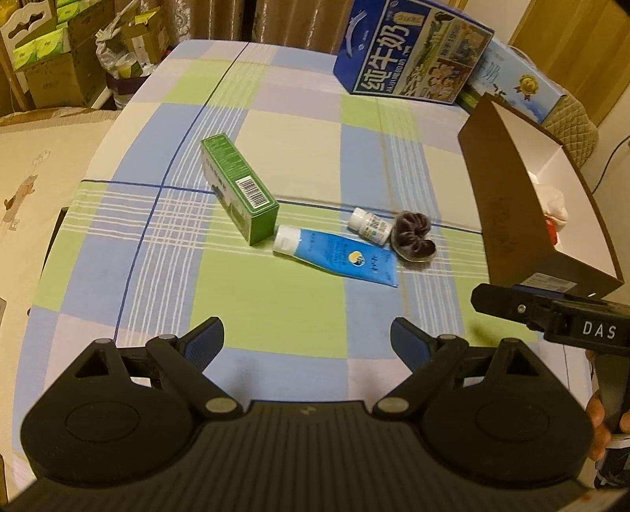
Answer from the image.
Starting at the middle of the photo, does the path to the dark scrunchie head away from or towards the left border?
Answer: away from
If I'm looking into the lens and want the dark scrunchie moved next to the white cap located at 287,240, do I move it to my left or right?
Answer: right
